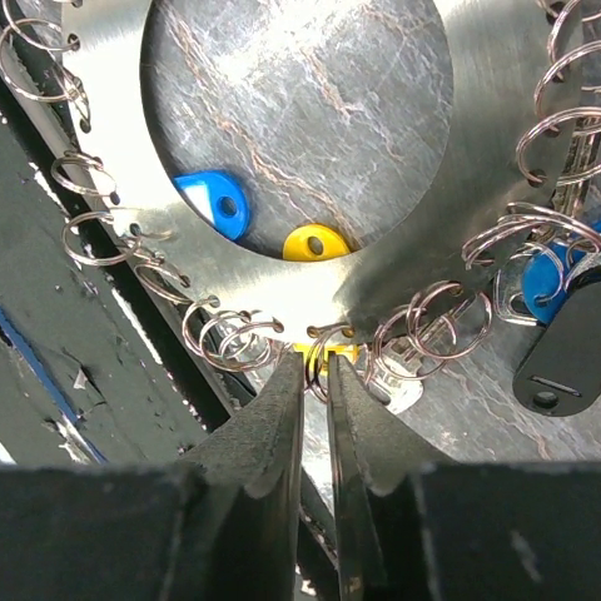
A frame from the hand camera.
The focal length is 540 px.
If this photo were rotated 90 degrees counterclockwise, would the blue-tagged key at (x=212, y=190) end up below or above the yellow tag at (x=314, y=243)? below
Suppose the frame gets spun around a half turn. Would the yellow tag at (x=314, y=243) then be to the right or left of the blue-tagged key at (x=212, y=190)? left
